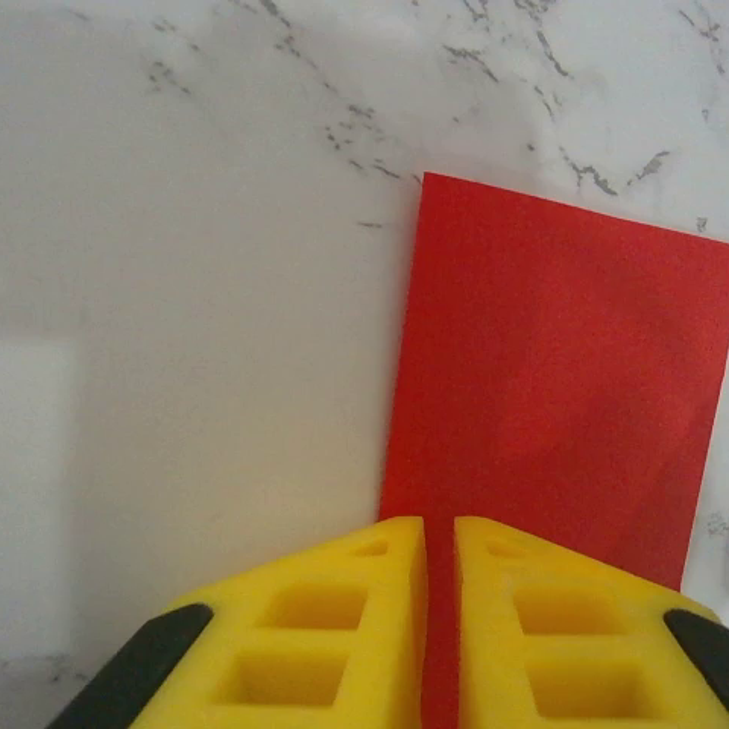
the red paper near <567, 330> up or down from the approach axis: up
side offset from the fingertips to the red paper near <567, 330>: 2.2 centimeters right
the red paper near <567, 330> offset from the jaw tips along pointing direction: 2.6 centimeters
